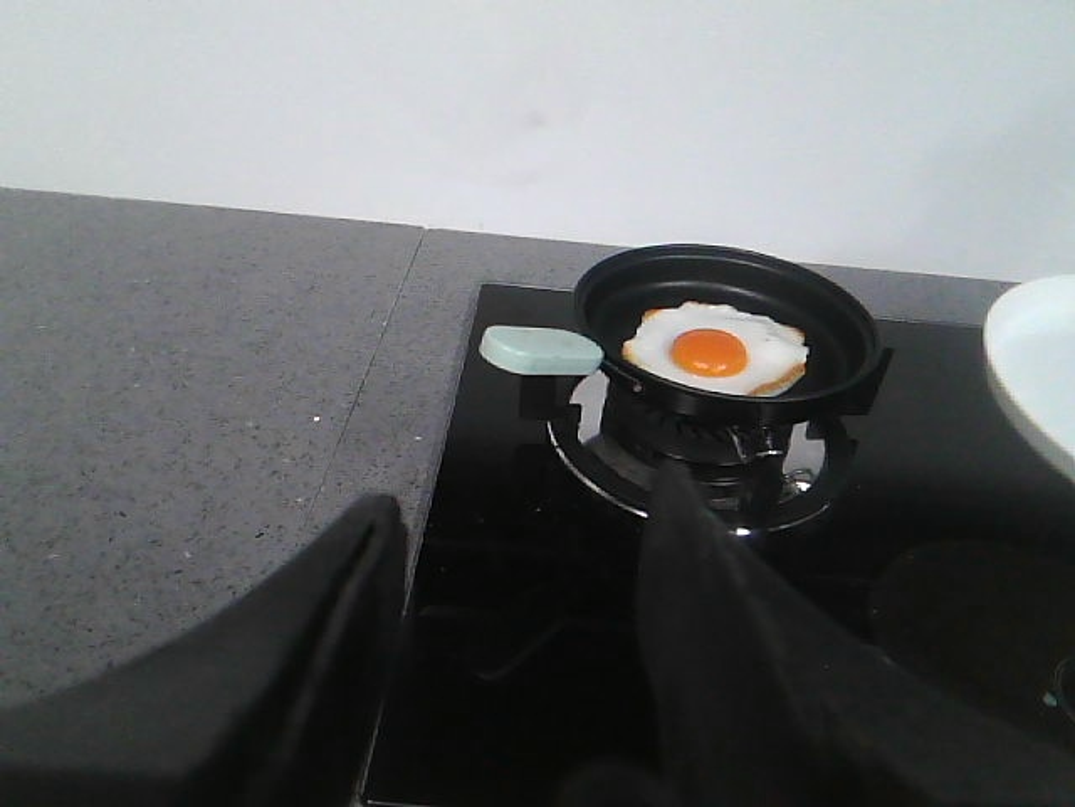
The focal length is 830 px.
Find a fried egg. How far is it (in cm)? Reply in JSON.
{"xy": [714, 348], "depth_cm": 44.1}
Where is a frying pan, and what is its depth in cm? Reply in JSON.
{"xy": [635, 281], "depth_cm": 50.2}
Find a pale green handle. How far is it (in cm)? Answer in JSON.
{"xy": [524, 352], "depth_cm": 34.9}
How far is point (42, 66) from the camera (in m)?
0.656
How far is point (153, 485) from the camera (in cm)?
43.6
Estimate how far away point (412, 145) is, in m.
0.678
